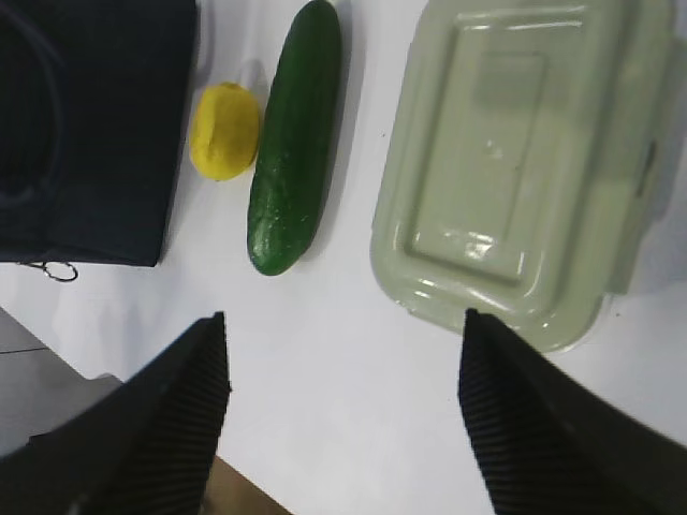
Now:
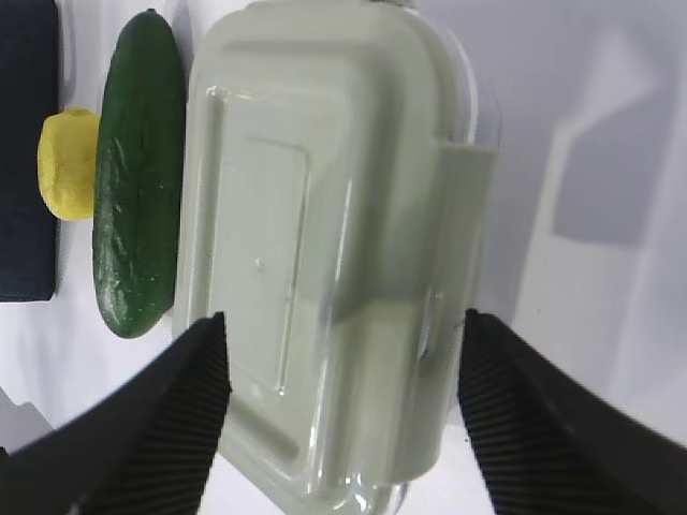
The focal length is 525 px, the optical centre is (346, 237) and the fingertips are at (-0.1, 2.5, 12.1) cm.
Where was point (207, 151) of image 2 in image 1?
[441, 67]
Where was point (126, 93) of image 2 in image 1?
[302, 62]
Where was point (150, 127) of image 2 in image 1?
[320, 91]
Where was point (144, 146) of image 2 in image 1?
[313, 106]
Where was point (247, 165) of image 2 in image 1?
[482, 74]
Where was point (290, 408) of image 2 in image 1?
[514, 251]
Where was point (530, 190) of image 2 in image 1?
out of view
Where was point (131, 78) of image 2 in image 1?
[309, 48]
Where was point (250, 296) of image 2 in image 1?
[477, 174]
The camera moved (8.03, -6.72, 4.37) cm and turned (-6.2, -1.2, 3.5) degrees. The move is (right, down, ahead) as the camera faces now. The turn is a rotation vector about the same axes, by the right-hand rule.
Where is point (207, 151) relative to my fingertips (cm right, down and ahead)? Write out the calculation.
Same point in image 1: (441, 67)
Lens distortion: small
Corrected for the turn = (441, 67) rotated by (6.2, 1.2, -3.5) degrees = (444, -5)
Parallax in x = 444 − 207 = 237 px
Pixels from centre = 444 − 346 = 98 px
Depth = (focal length × move right − pixels from centre × move ahead) ÷ parallax = (525 × 8.03 − 98 × 4.37) ÷ 237 = (4215.75 − 428.26) ÷ 237 = 3787.49 ÷ 237 = 16.0 cm
Right of the camera = (x − centre x) × depth ÷ focal length = (207 − 346) × 16.0 ÷ 525 = -4.2 cm
Down from the camera = (y − centre y) × depth ÷ focal length = (151 − 237) × 16.0 ÷ 525 = -2.6 cm
Offset = (right, down, depth) − fingertips = (-4.2, -2.6, 16.0) − (-0.1, 2.5, 12.1) = (-4.1, -5.1, 3.9) cm
If I closed now, would that point be between the fingertips? no
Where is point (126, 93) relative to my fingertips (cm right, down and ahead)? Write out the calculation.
Same point in image 1: (302, 62)
Lens distortion: small
Corrected for the turn = (302, 62) rotated by (6.2, 1.2, -3.5) degrees = (299, 0)
Parallax in x = 299 − 126 = 173 px
Pixels from centre = 299 − 346 = -47 px
Depth = (focal length × move right − pixels from centre × move ahead) ÷ parallax = (525 × 8.03 − (-47) × 4.37) ÷ 173 = (4215.75 − (-205.39)) ÷ 173 = 4421.14 ÷ 173 = 25.6 cm
Right of the camera = (x − centre x) × depth ÷ focal length = (126 − 346) × 25.6 ÷ 525 = -10.7 cm
Down from the camera = (y − centre y) × depth ÷ focal length = (93 − 237) × 25.6 ÷ 525 = -7.0 cm
Offset = (right, down, depth) − fingertips = (-10.7, -7.0, 25.6) − (-0.1, 2.5, 12.1) = (-10.6, -9.5, 13.5) cm
If I closed now, would that point be between the fingertips? no
